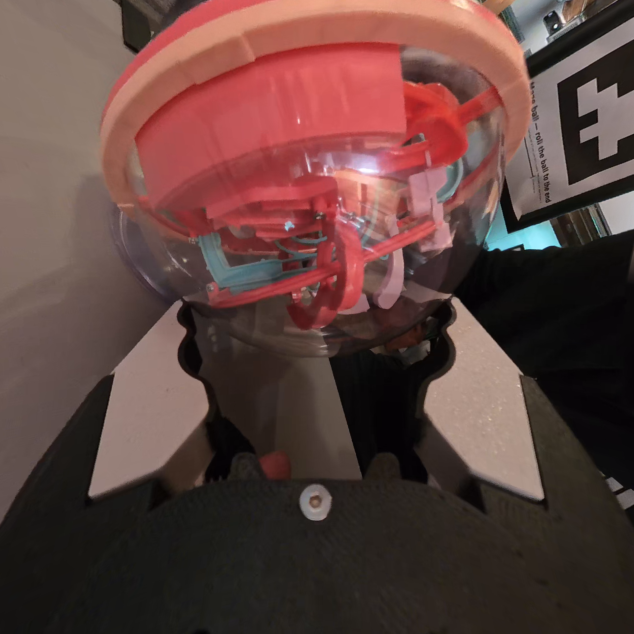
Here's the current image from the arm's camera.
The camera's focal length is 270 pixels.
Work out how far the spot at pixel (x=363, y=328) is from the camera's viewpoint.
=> 4 inches
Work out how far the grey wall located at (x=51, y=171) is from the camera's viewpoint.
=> 5 inches
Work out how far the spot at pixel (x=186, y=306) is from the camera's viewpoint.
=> 5 inches
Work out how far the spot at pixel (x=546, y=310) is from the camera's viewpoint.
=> 14 inches
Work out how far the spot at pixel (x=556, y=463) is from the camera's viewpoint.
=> 2 inches
